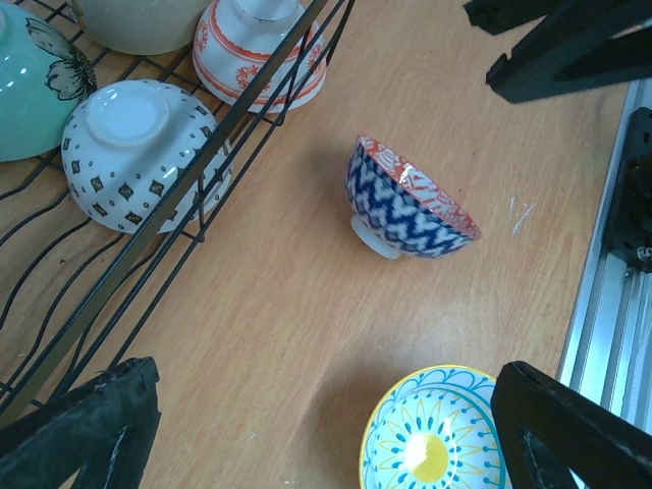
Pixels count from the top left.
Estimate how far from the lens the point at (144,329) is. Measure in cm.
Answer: 28.1 centimetres.
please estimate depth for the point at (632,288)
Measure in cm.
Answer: 37.7 centimetres.
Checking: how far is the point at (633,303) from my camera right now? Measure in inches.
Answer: 14.6 inches.
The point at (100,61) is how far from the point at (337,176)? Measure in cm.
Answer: 22.6 centimetres.
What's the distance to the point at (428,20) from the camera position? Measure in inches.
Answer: 17.5 inches.
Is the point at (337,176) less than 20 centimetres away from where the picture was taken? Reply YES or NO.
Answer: NO.
